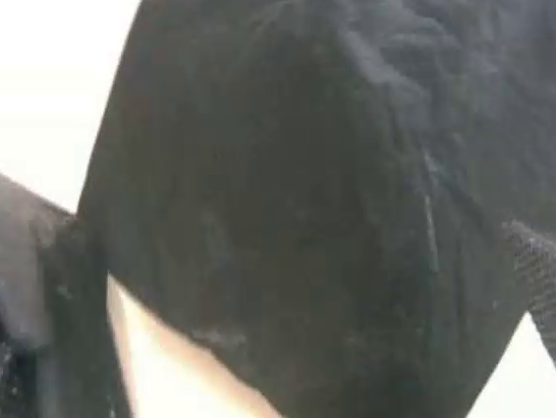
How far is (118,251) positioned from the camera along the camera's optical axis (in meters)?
0.356

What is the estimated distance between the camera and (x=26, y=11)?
354 millimetres

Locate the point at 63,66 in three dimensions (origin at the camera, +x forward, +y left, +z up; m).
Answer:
(0.356, 0.162, 0.080)

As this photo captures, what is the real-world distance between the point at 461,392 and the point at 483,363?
0.074ft

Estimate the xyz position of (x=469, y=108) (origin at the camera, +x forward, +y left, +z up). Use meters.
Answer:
(0.286, -0.113, 0.044)

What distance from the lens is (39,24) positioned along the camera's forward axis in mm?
354

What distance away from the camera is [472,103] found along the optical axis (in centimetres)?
28.5

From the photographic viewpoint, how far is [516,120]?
0.286 meters

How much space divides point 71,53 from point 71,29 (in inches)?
0.52

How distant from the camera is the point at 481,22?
0.907ft

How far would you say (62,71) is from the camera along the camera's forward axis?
357 millimetres

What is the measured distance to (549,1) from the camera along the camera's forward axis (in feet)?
0.900

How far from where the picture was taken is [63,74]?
0.357m

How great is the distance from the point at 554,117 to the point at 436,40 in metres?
0.078

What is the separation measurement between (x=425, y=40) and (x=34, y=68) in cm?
28.4

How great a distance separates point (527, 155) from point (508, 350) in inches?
4.02

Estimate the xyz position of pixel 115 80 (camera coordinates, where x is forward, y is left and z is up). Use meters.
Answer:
(0.332, 0.114, 0.068)
